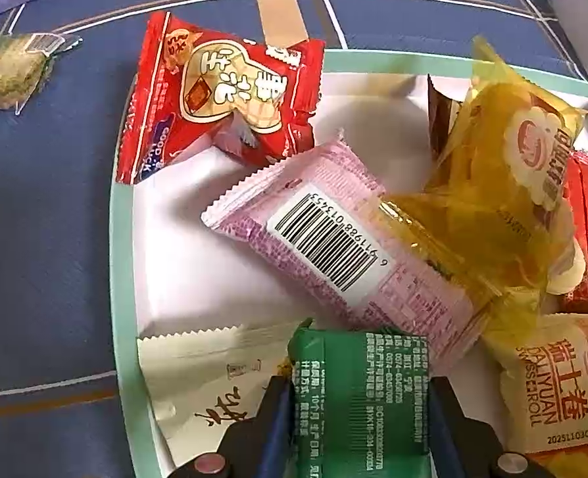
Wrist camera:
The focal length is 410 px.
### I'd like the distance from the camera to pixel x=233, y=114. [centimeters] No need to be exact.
14 centimeters.

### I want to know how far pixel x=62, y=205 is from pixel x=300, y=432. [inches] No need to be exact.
6 inches.

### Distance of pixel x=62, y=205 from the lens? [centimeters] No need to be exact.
17 centimeters.

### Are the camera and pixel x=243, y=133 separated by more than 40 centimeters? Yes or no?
No.

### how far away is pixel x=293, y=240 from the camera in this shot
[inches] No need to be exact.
5 inches.

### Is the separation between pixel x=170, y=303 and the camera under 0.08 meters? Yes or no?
No.

